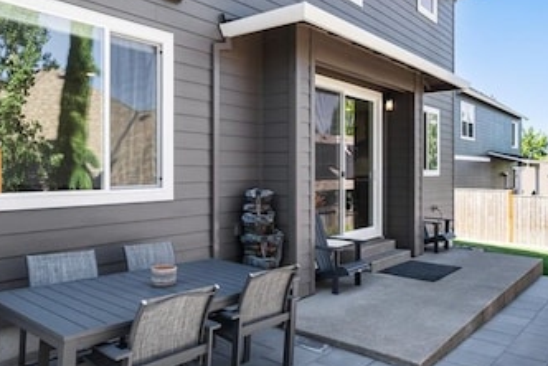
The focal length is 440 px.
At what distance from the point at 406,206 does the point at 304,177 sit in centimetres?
295

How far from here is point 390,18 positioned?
7786 millimetres

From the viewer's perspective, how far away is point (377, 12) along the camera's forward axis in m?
7.40

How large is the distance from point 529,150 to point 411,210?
3940 cm

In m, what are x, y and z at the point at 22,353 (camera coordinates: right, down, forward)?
(-1.71, 1.18, 3.29)

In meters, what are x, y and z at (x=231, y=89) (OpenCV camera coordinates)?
(-0.45, -1.05, 5.04)

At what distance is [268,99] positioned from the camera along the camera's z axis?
5.20 meters

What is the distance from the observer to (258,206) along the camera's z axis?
499cm

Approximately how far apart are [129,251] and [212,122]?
1.63m

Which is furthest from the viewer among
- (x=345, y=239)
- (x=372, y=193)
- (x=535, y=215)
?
(x=535, y=215)

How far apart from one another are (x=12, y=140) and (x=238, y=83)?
2329mm

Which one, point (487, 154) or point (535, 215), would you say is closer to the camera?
point (535, 215)

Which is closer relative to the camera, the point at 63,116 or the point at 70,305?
the point at 70,305

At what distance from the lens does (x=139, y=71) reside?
4.34 metres

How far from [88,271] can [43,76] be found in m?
1.62

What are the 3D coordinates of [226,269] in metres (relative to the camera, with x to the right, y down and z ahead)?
(-0.38, 0.73, 3.85)

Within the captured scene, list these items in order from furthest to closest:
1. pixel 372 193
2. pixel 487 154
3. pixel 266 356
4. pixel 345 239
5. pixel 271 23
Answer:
pixel 487 154, pixel 372 193, pixel 345 239, pixel 271 23, pixel 266 356

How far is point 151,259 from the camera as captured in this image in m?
4.03

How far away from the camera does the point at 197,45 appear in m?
4.73

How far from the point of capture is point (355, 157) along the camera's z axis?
23.0 ft

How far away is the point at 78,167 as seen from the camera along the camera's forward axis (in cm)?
396

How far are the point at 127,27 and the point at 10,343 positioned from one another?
9.13ft
